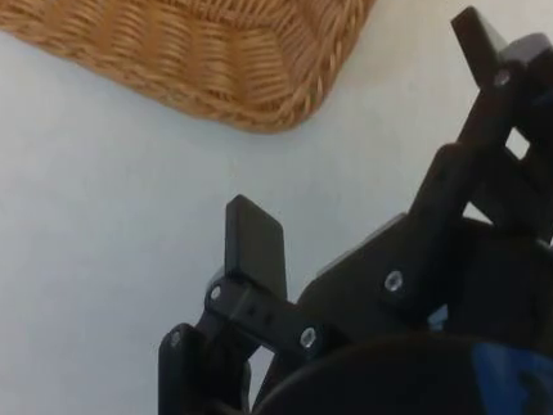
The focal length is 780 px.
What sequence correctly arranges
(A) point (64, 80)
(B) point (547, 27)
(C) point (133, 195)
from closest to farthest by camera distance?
(B) point (547, 27) → (A) point (64, 80) → (C) point (133, 195)

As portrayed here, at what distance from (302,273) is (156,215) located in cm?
10.3

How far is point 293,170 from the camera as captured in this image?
477 mm

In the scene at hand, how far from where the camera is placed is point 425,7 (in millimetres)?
417

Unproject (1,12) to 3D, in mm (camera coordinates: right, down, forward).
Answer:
(-129, -92, 372)

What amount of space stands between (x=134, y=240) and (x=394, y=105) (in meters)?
0.194

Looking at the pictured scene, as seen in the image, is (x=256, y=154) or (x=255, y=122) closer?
(x=255, y=122)

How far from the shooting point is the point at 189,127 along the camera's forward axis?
0.469 m

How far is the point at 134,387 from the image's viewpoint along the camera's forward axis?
59.1 cm

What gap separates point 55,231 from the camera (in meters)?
0.521

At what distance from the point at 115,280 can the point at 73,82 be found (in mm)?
145

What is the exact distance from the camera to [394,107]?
1.470ft

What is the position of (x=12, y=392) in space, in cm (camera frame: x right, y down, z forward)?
(-20.7, 14.5, 60.9)

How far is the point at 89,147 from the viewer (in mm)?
484

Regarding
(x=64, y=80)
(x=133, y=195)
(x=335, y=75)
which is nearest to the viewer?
(x=335, y=75)

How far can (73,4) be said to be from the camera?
39.5 cm

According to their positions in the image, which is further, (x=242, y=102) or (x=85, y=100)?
(x=85, y=100)

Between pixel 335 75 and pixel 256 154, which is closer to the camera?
pixel 335 75

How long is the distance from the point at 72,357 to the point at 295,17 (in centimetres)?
31.8

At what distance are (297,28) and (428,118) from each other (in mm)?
98

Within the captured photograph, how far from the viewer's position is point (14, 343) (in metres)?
0.581

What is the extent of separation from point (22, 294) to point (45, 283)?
22mm

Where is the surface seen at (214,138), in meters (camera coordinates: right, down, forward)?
(-0.038, -0.042, 0.471)
